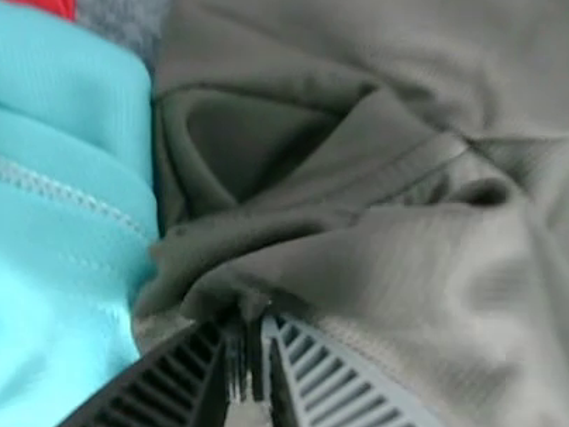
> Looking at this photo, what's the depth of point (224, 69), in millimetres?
roughly 144 mm
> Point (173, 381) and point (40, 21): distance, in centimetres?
roughly 7.5 cm
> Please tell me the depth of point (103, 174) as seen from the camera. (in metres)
roughly 0.128 m
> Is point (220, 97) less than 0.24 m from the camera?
yes
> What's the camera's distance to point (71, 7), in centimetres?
roughly 14.5 cm
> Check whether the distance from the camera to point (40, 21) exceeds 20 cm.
no
